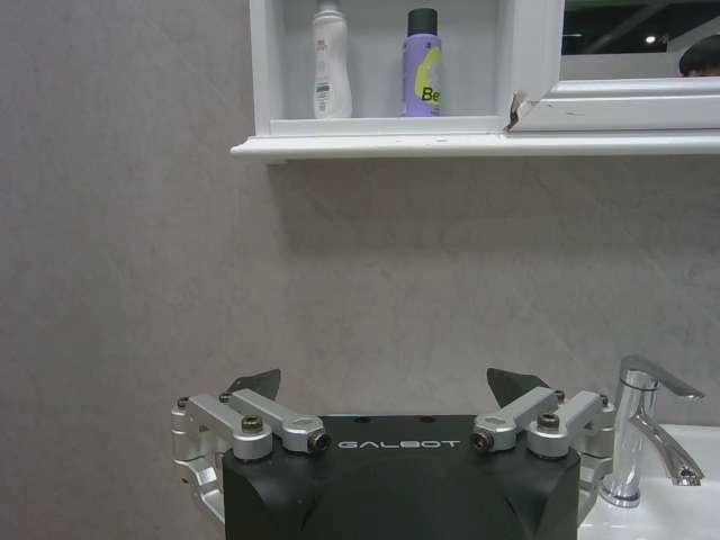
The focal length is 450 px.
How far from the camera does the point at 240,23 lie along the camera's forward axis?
576 mm

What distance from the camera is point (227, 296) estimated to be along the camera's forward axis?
2.137 ft

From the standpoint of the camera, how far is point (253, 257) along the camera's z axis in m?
0.64

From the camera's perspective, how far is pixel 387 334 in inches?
25.17

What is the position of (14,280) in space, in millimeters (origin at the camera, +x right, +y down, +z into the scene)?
(-537, 8, 677)

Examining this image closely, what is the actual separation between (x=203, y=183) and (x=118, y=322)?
256mm

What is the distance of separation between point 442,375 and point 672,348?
31.6 centimetres

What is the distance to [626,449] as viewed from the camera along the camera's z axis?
1.797 feet

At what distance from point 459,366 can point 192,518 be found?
51.5cm

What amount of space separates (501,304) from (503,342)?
0.184ft

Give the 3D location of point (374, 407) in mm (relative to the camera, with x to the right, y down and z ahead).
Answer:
(17, 199, 666)

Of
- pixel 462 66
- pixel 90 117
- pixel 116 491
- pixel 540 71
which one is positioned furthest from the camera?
pixel 116 491

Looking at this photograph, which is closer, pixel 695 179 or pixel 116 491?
pixel 695 179

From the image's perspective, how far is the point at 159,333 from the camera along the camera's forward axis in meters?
0.67

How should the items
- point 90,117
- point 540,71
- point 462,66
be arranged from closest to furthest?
1. point 540,71
2. point 462,66
3. point 90,117

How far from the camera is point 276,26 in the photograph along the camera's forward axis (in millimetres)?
520

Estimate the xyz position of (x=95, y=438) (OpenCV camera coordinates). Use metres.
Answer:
(-0.440, 0.267, 0.721)

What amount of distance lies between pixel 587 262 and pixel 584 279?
0.076ft

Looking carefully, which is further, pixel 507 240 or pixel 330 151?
pixel 507 240

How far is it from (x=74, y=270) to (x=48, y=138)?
19.3cm

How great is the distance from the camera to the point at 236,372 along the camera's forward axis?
0.68 metres

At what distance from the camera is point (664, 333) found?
60.2 centimetres

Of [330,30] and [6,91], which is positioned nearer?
[330,30]
